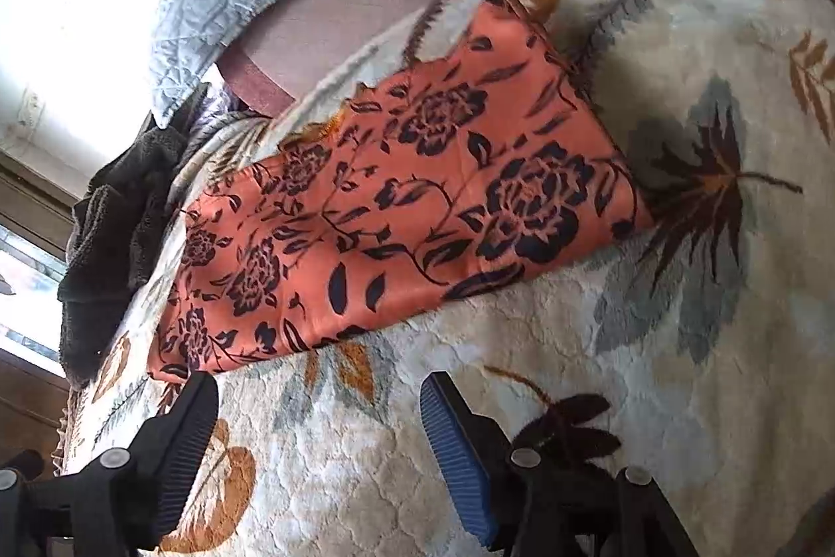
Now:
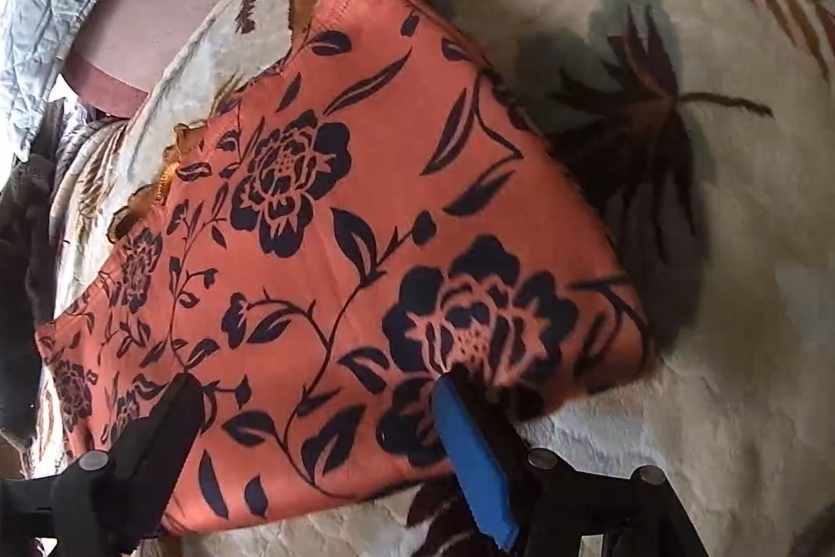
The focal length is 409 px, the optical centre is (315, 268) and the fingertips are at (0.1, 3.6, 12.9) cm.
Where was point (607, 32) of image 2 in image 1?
[699, 122]
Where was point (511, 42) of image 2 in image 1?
[632, 121]
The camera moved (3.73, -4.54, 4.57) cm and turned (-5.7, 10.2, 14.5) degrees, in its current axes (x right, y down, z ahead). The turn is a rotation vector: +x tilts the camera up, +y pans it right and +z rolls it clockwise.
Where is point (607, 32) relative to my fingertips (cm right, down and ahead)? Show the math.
In image 1: (699, 122)
Lens distortion: too large to triangulate
Depth: about 11.2 cm
Right of the camera: about 11.8 cm
Down from the camera: about -9.5 cm
Offset = (right, down, depth) - fingertips = (11.8, -9.5, 11.2) - (0.1, 3.6, 12.9) = (11.7, -13.1, -1.7) cm
If I closed now, would that point be between the fingertips? no
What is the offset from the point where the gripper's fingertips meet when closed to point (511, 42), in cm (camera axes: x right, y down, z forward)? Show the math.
In image 1: (632, 121)
Lens distortion: too large to triangulate
Depth: about 14.7 cm
Right of the camera: about 8.8 cm
Down from the camera: about -10.1 cm
Offset = (right, down, depth) - fingertips = (8.8, -10.1, 14.7) - (0.1, 3.6, 12.9) = (8.7, -13.7, 1.8) cm
If I closed now, would that point be between the fingertips? no
